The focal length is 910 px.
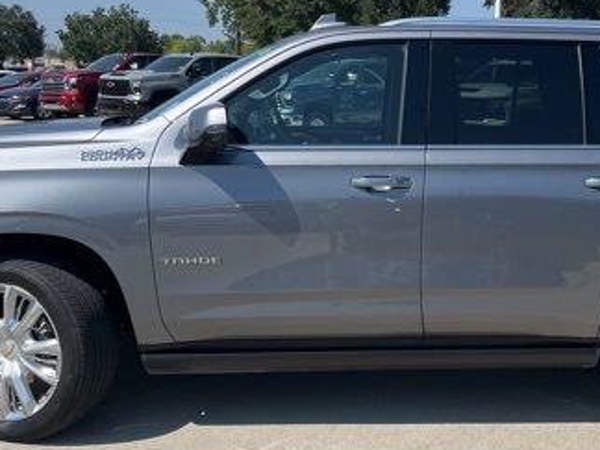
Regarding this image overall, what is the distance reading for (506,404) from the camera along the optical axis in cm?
460

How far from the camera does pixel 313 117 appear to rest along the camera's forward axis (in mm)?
4079

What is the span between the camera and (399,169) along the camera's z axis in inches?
155

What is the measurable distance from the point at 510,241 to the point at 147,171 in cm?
160

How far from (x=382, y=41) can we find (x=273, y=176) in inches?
31.7

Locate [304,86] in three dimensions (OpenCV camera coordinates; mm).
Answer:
(22, -623, 4078)

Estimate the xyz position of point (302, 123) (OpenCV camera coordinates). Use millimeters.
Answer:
(15, -456, 4074)

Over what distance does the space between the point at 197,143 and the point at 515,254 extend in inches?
57.3

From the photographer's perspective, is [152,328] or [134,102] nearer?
[152,328]

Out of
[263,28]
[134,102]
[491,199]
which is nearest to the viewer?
[491,199]

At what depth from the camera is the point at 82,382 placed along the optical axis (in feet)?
13.5

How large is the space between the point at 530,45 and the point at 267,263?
156 centimetres

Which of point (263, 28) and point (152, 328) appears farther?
point (263, 28)

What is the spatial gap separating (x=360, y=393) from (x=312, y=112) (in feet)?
5.14

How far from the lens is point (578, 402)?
4.60 metres

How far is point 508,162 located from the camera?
3.93 meters

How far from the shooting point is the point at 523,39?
4.09 metres

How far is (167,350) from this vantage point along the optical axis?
4142 mm

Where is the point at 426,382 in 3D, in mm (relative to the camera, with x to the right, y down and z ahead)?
(689, 852, 4929)

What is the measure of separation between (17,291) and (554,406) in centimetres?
263

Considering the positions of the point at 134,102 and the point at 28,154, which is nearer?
the point at 28,154

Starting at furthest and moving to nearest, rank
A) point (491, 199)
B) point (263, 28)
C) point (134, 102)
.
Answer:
point (263, 28) → point (134, 102) → point (491, 199)

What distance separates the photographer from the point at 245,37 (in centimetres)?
4403
